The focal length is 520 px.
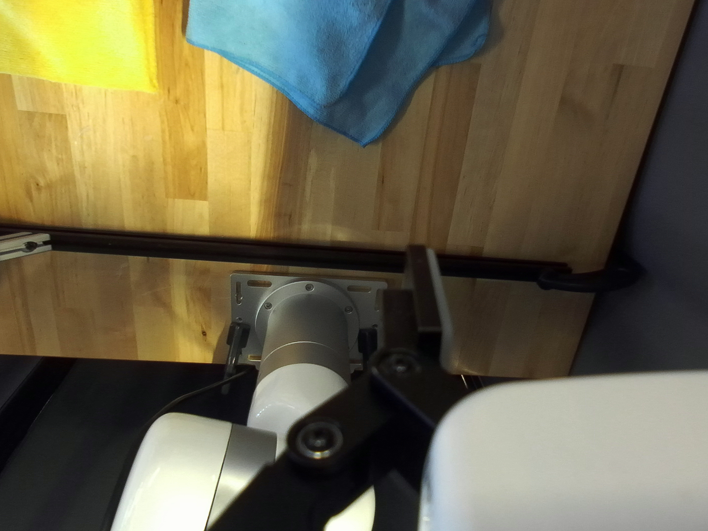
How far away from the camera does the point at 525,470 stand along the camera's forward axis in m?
0.065

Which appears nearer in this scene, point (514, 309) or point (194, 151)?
point (194, 151)

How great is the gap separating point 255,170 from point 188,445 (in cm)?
30.5

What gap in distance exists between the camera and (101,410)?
3.147 ft

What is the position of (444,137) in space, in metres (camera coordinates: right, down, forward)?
(0.098, -0.138, 0.562)

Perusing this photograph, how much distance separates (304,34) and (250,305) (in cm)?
30.6

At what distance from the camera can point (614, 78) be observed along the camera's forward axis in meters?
0.545

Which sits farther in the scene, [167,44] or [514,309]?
[514,309]

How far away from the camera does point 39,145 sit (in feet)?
1.759

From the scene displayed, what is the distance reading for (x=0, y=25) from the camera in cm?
48.4

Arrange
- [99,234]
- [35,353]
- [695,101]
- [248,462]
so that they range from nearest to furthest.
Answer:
[248,462] → [695,101] → [99,234] → [35,353]

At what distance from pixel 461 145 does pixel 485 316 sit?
0.717 feet

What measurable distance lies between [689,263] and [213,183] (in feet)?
1.599

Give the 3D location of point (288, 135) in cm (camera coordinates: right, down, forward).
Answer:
(-6.9, -13.6, 54.8)

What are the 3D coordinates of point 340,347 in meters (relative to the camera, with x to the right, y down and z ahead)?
(-0.013, 0.086, 0.538)

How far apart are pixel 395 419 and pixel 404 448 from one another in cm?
1.1

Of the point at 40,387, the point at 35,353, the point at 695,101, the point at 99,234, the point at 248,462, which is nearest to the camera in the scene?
the point at 248,462

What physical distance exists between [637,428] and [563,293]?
0.618 metres

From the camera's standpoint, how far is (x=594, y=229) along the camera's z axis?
24.19 inches

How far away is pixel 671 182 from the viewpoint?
53.3 cm

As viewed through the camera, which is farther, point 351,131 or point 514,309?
point 514,309

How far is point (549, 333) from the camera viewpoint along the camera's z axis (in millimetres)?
670

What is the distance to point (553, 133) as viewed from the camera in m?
0.569
